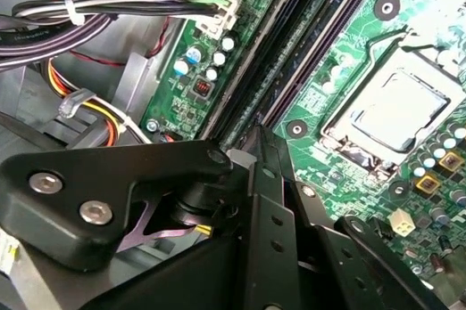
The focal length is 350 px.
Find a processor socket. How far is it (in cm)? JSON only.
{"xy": [405, 96], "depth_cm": 18.1}
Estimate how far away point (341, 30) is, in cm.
17.2
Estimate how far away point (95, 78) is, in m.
0.216
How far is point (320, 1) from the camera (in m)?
0.164
